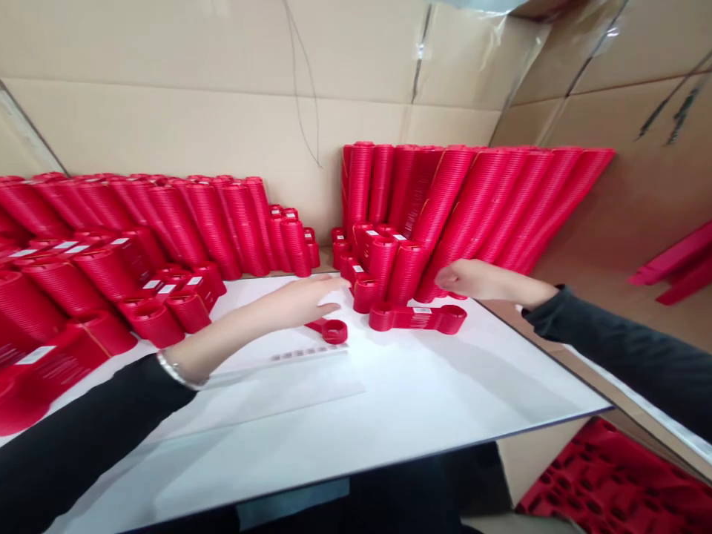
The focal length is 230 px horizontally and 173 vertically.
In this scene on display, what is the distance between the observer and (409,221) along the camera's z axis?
17.39 inches

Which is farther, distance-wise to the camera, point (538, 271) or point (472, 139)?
point (472, 139)

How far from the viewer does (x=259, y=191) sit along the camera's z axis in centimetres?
42.4

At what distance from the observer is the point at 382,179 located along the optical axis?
467mm

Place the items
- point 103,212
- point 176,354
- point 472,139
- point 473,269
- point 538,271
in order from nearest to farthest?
point 176,354 < point 473,269 < point 103,212 < point 538,271 < point 472,139

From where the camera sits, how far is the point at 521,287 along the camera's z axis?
0.815 feet

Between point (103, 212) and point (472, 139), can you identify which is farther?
point (472, 139)

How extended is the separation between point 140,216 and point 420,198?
1.666ft

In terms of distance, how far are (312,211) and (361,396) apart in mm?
553

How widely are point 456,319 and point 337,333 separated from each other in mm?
187

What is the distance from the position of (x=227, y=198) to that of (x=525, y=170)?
0.479m

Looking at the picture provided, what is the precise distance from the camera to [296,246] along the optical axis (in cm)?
47.6

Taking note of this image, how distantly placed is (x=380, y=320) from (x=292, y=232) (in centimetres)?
27.1

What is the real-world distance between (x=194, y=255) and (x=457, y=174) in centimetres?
49.4

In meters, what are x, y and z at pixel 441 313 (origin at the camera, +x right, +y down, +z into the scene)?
(0.133, 0.097, 0.376)

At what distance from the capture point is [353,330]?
391mm

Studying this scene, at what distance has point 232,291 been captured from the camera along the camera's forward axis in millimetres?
475

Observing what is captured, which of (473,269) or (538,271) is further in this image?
(538,271)

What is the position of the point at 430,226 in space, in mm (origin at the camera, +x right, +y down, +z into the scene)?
(120, -87, 383)

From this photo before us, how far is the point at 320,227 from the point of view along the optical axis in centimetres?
66.1

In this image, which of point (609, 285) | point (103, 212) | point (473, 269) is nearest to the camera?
point (473, 269)

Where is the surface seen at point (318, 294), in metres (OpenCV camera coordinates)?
(-0.044, 0.042, 0.269)

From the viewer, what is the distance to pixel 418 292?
1.557 ft
